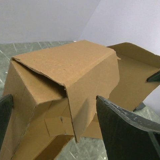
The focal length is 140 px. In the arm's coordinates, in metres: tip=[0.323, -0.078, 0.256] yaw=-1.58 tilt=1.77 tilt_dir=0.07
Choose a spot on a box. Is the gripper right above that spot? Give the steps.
Box: pixel (68, 70)
Where the gripper would land: (53, 97)
Error right in the picture ≈ 0.009 m
Error up in the picture ≈ 0.025 m
Picture right, in the arm's axes = (cos(yaw), sin(yaw)) = (cos(-1.58), sin(-1.58)) = (-0.009, -1.000)
Picture up, in the arm's axes = (-sin(yaw), cos(yaw)) = (1.000, -0.009)
Move = error right × picture right + error up × picture up = 0.009 × (-0.009, -1.000) + 0.025 × (1.000, -0.009) = (0.025, -0.009) m
New position = tip + move = (0.323, -0.078) + (0.025, -0.009) = (0.348, -0.087) m
Distance to move = √(0.025² + (-0.009)²) = 0.027 m
Lined up (within 0.02 m)? 0.027 ≥ 0.02, so no
